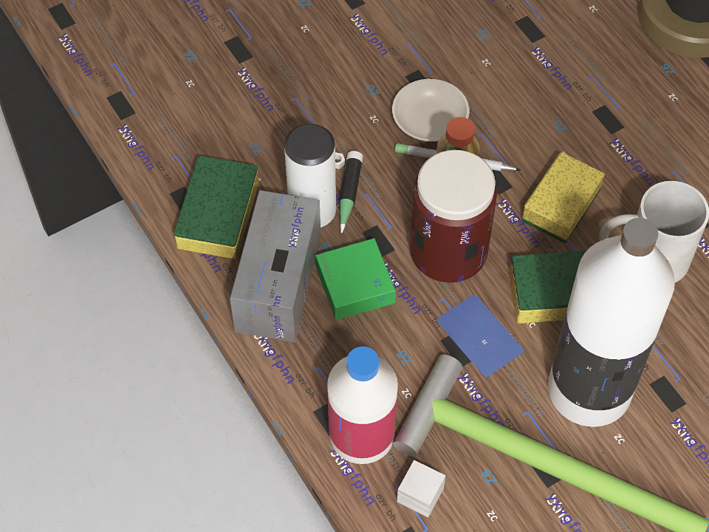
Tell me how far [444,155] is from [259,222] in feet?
0.682

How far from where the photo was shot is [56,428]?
2363 mm

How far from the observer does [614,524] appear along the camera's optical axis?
1445 millimetres

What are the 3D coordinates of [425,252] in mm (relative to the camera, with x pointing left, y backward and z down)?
(-75, -1544, -15)

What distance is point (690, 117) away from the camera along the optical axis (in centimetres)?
169.6

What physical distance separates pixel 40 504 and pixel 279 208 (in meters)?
0.967

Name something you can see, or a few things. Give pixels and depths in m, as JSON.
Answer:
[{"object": "mug", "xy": [670, 218], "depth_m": 1.588}, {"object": "bottle", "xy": [611, 325], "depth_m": 1.312}]

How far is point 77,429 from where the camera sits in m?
2.362

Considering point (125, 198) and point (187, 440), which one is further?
point (187, 440)

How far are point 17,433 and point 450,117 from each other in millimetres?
1038

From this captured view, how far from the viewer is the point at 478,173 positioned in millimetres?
1487

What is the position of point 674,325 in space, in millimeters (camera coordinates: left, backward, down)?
(-343, -1558, 64)

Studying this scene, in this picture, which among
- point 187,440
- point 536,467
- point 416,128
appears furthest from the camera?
point 187,440

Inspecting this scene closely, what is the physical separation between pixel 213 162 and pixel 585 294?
19.79 inches

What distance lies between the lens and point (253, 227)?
153.0cm

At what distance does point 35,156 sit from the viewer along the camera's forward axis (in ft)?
7.724

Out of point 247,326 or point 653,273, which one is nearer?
point 653,273

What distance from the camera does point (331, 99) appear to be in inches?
67.28
